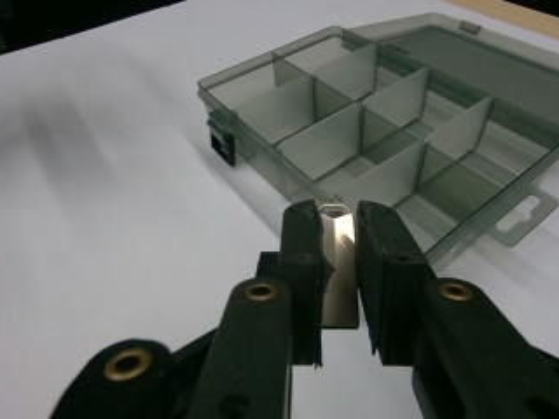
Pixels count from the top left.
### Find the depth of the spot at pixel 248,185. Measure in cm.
25.1

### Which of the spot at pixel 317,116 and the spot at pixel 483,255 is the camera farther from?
spot at pixel 317,116

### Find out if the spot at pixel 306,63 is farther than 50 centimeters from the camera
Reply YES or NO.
NO

